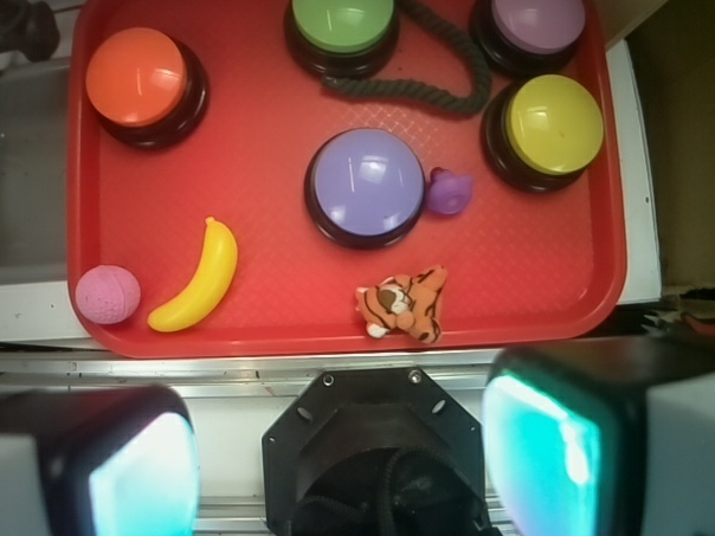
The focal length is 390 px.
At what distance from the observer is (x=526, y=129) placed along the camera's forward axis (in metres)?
0.272

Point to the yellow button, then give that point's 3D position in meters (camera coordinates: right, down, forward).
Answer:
[554,126], at (0.140, -0.101, 0.274)

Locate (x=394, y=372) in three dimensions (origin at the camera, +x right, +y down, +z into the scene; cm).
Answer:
(2.6, 7.1, 26.8)

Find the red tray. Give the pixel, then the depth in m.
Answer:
(259, 234), 0.286 m

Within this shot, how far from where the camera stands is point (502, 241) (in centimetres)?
30.1

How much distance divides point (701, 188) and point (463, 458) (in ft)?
0.919

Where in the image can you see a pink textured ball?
(107, 292)

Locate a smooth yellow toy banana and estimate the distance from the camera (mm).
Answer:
(199, 278), 259 mm

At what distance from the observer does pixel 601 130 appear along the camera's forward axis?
28.5 cm

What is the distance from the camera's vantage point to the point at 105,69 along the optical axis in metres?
0.250

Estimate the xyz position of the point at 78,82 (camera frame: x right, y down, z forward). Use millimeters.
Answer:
(-205, -137, 266)

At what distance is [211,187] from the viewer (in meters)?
0.285

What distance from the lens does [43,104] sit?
0.934 feet

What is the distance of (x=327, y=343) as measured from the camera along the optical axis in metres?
0.276

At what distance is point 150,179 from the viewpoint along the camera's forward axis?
282mm

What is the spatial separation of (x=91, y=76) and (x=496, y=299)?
333 millimetres

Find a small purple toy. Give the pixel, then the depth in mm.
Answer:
(450,191), 272 mm

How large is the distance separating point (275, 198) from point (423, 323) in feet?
0.457

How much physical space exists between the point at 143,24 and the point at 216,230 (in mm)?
184
